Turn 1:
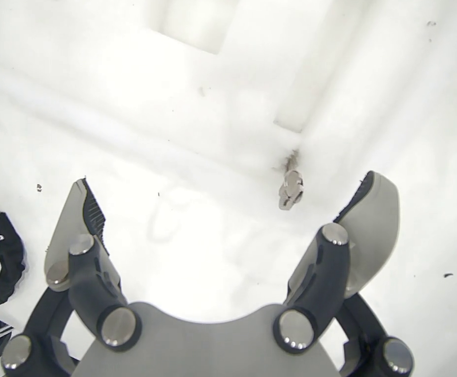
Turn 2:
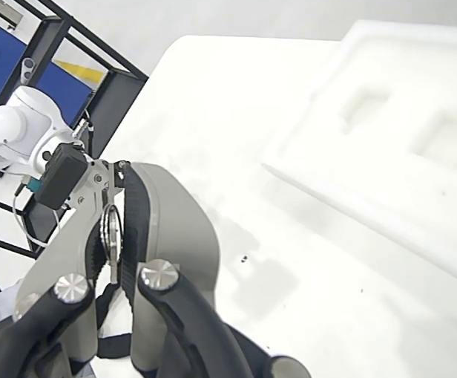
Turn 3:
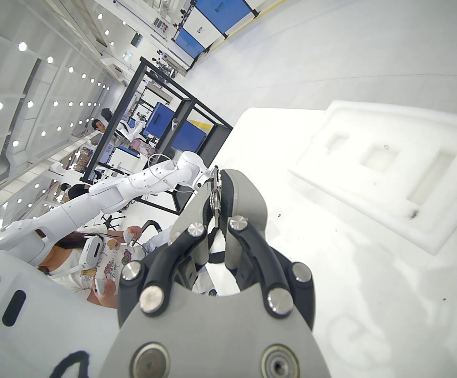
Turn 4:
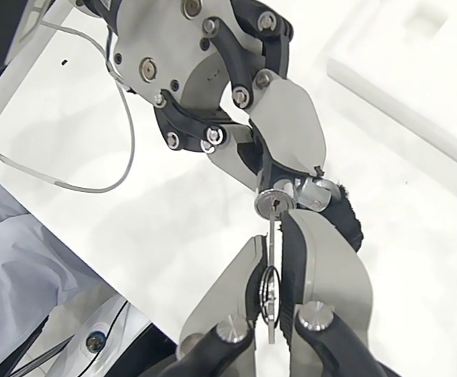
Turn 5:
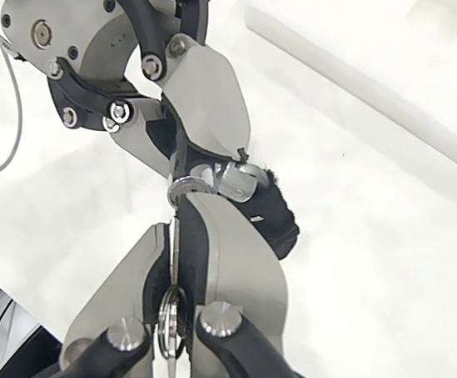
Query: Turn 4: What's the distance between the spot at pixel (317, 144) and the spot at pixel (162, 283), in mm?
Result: 357 mm
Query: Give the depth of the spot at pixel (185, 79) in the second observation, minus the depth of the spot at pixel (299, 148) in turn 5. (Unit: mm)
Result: 277 mm
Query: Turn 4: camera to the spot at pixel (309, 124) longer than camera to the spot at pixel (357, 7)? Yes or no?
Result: No
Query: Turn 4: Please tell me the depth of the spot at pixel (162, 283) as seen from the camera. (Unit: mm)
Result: 452 mm
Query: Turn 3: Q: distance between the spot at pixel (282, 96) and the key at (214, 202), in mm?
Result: 1670 mm
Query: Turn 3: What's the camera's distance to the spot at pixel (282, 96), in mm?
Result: 1495 mm
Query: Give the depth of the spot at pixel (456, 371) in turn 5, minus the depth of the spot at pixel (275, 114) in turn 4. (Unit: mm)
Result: 207 mm
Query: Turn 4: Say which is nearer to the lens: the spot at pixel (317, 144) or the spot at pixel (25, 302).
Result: The spot at pixel (317, 144)
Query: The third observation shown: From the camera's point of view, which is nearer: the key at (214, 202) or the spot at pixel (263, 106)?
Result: The key at (214, 202)
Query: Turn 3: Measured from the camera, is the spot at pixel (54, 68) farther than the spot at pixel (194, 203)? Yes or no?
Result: Yes
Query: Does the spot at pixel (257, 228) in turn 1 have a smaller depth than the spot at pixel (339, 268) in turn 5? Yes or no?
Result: Yes
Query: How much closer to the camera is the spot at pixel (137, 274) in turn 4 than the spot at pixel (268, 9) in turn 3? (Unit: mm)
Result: 2091 mm
